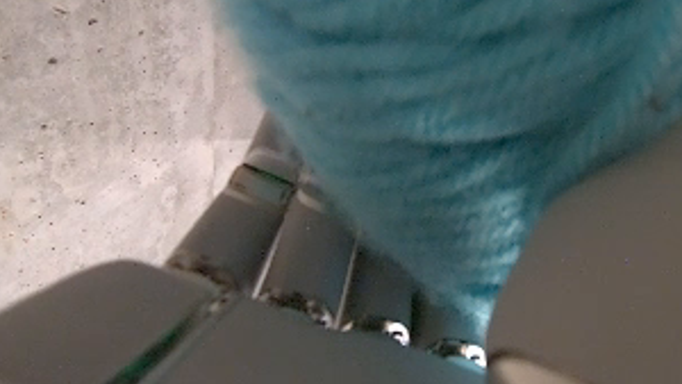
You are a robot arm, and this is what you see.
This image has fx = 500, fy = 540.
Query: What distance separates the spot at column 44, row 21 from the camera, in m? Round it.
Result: approx. 0.58 m
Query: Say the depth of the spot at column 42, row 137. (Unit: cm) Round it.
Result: approx. 64 cm
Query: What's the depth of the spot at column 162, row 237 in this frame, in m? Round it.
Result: approx. 0.91 m
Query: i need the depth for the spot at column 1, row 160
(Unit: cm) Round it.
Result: approx. 62 cm
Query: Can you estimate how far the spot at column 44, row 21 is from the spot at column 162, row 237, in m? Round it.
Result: approx. 0.40 m
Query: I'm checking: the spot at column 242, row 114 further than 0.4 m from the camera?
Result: yes
